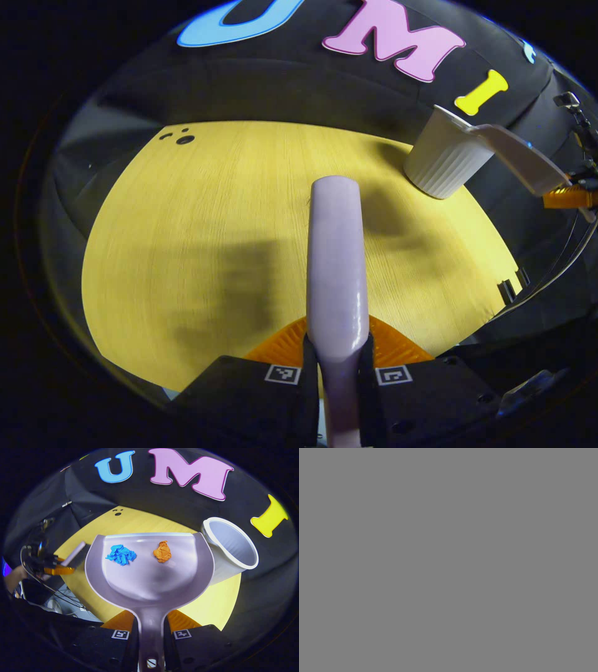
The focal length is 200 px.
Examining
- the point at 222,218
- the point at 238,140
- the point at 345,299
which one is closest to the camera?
the point at 345,299

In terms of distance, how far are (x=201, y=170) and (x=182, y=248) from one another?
207mm

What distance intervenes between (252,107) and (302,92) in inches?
6.33

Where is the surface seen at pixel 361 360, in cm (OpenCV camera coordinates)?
(2.7, 7.7, 7.2)

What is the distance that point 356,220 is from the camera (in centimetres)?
12.6

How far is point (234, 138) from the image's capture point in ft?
1.594

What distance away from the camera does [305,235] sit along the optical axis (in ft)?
1.045

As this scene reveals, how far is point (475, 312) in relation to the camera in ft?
0.799

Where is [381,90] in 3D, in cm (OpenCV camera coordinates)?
(22.4, -46.9, 44.2)

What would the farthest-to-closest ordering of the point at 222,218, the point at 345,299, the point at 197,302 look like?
the point at 222,218
the point at 197,302
the point at 345,299

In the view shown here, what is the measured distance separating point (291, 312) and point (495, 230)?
0.718m

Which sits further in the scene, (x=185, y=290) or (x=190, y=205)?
(x=190, y=205)

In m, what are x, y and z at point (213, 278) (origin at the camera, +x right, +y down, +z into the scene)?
(-0.122, 0.083, 0.250)

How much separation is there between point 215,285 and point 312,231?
0.195 meters

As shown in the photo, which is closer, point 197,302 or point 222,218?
point 197,302

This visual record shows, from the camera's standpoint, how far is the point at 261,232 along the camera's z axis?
0.310 m

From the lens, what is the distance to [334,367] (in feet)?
0.265

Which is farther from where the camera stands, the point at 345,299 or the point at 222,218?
the point at 222,218

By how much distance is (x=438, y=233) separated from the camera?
0.369 meters

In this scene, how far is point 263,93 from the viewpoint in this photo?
46.6 centimetres

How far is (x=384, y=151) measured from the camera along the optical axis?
575 mm

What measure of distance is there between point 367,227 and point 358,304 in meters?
0.271

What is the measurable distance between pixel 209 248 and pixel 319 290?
0.748 feet
